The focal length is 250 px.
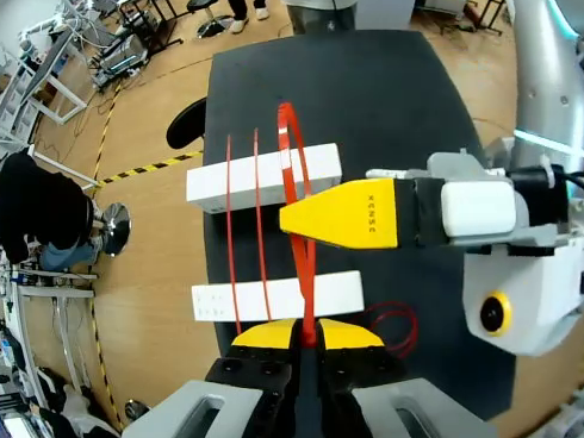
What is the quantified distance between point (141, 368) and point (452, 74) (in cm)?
303.3

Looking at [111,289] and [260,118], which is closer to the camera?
[260,118]

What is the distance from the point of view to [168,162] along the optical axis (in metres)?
1.499

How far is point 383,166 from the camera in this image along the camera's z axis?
508 mm

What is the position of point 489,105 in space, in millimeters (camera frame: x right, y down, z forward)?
(1418, -829, 1278)

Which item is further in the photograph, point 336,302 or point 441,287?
point 441,287

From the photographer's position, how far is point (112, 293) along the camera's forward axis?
1.384m

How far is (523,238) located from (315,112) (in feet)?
1.803

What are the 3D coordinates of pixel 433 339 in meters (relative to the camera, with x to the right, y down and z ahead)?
(0.285, 0.254, 0.419)

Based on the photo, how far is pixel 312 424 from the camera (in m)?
0.415

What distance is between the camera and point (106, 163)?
1.620 m

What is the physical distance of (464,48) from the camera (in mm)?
1410

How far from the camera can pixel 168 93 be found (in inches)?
64.91

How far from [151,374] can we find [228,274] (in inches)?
55.30

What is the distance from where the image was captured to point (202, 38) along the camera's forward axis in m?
1.761

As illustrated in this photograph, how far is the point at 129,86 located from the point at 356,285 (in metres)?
2.572

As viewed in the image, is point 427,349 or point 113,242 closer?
point 427,349
